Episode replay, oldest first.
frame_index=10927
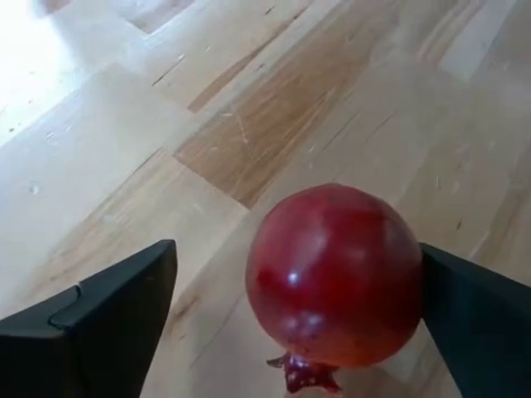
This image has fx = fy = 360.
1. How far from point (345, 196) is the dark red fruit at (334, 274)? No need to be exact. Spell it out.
two centimetres
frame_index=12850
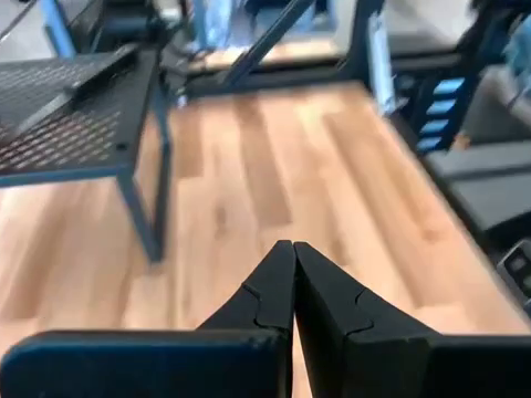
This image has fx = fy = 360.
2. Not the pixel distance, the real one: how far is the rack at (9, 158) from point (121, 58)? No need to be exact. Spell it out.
seventeen centimetres
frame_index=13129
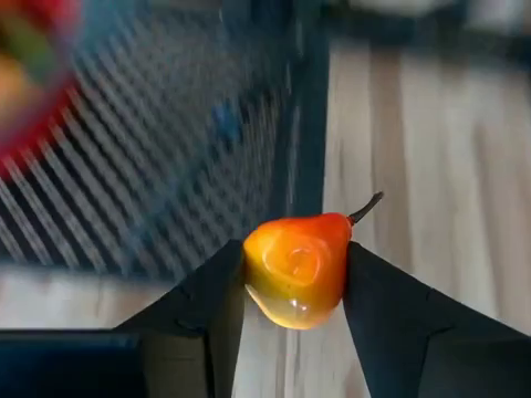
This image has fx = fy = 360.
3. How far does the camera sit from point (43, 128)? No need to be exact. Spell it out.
twenty-one centimetres
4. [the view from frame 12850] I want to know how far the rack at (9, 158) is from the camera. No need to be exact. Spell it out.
twenty-nine centimetres
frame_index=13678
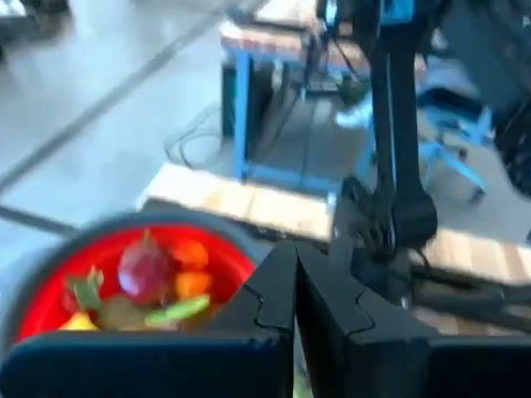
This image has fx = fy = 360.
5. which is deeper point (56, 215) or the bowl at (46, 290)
point (56, 215)
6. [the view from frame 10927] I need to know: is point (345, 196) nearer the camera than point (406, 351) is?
yep
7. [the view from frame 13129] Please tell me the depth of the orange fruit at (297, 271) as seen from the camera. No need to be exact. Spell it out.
nine centimetres
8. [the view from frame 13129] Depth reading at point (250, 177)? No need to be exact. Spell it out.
twenty-four centimetres
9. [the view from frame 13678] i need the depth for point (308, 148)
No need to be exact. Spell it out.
two hundred twelve centimetres
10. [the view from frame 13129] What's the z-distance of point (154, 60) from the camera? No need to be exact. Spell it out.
twenty-five centimetres
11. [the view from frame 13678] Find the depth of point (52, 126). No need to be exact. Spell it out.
two hundred twenty-three centimetres
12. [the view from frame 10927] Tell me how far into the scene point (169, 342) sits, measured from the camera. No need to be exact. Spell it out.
eleven centimetres
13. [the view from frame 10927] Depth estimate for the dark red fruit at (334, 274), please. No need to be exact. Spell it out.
eight centimetres
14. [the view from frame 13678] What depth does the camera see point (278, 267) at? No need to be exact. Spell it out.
nine centimetres
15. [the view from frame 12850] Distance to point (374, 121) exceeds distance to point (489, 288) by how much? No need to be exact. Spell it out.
twenty-one centimetres
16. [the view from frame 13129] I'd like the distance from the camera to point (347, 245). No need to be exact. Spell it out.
ten centimetres
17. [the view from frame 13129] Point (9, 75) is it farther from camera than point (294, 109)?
nope
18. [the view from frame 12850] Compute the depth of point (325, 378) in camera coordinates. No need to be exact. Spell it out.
seven centimetres
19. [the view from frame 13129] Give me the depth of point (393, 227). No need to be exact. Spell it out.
thirty-nine centimetres
